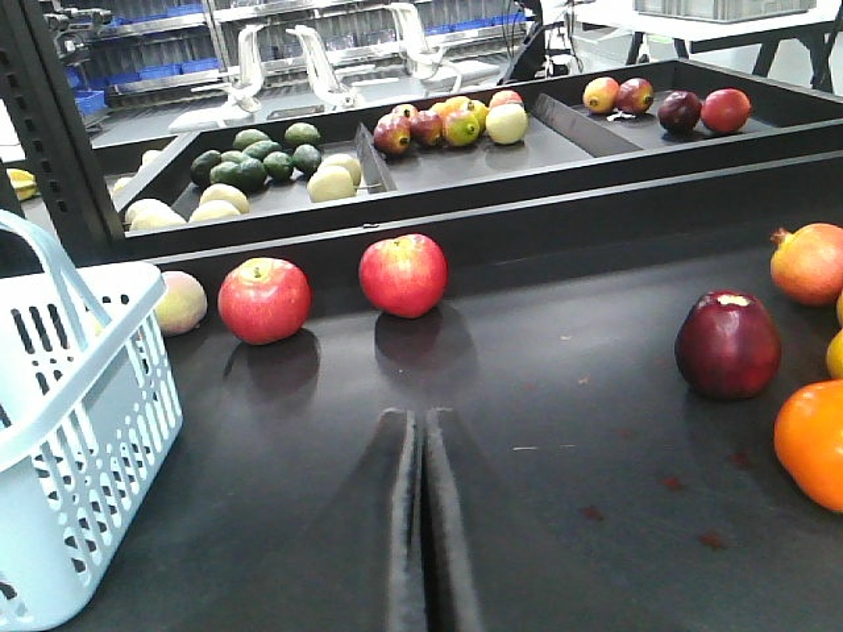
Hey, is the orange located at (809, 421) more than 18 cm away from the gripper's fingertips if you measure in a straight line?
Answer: yes
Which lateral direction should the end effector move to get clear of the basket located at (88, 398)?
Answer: right
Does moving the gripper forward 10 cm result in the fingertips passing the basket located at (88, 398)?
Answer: no
